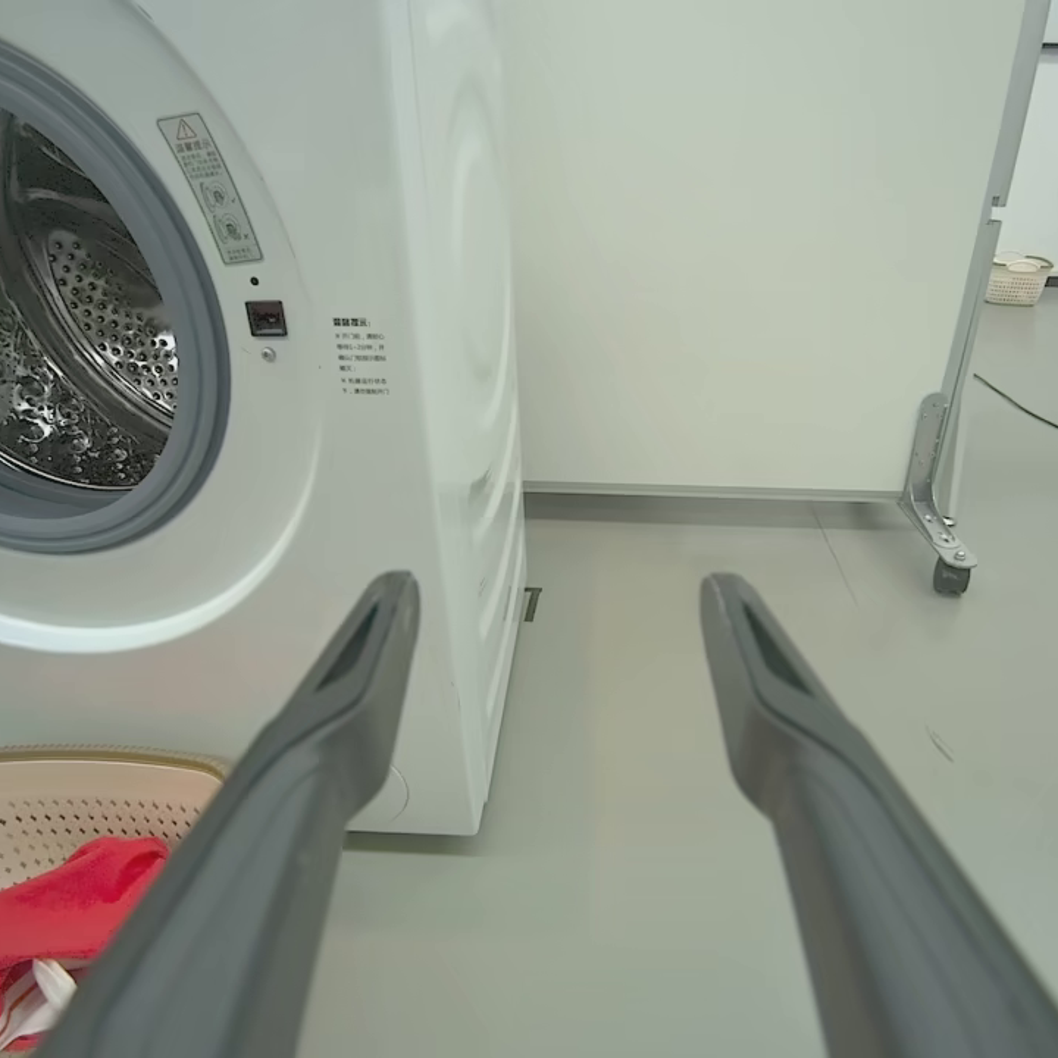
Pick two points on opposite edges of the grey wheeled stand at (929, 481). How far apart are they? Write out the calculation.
Physical span ~ 26.3 cm
Opposite edges: (918, 412), (948, 595)
Span in the image = sqrt((948 - 918)**2 + (595 - 412)**2) = 185 px
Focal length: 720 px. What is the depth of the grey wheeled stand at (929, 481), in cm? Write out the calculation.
Depth = focal length * physical span / span in the image = 720 * 26.3 / 185 = 102.4 cm
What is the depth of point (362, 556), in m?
0.48
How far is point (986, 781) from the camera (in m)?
0.69
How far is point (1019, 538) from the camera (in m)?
1.10
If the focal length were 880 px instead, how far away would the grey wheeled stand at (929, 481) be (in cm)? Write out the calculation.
Depth = focal length * physical span / span in the image = 880 * 26.3 / 185 = 125.1 cm
